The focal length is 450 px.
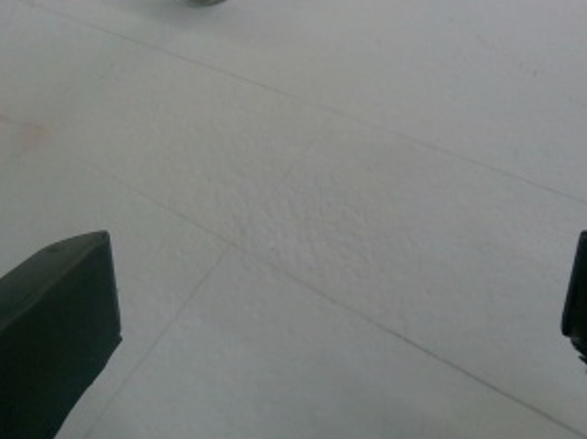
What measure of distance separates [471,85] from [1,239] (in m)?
0.260

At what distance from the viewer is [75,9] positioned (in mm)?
336

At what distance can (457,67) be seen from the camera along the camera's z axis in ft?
0.819

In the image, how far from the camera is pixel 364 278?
0.629ft

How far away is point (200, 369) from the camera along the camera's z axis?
0.595ft

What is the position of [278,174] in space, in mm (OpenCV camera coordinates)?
(-7, -22, 227)

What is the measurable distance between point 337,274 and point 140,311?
0.288 ft

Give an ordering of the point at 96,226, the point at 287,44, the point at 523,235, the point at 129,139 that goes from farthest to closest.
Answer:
the point at 287,44, the point at 129,139, the point at 96,226, the point at 523,235

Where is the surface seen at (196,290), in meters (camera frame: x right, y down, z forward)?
(-0.043, 0.032, 0.200)

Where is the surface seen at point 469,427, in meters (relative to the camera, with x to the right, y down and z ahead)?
(0.062, 0.073, 0.157)

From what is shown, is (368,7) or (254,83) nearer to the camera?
(254,83)

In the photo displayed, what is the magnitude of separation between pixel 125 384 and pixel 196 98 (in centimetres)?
16.1

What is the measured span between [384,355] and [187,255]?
0.323 feet

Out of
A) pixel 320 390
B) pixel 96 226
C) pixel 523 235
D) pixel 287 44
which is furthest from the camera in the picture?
pixel 287 44

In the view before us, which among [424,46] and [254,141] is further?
[424,46]

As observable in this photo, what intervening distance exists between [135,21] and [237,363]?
0.255 m

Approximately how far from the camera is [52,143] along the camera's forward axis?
26.2 cm

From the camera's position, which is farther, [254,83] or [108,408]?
[254,83]

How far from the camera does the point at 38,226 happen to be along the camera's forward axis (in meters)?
0.232

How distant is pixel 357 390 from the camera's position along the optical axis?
0.552 feet

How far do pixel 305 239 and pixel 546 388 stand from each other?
110mm

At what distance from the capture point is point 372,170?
0.220m

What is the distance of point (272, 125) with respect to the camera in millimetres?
246
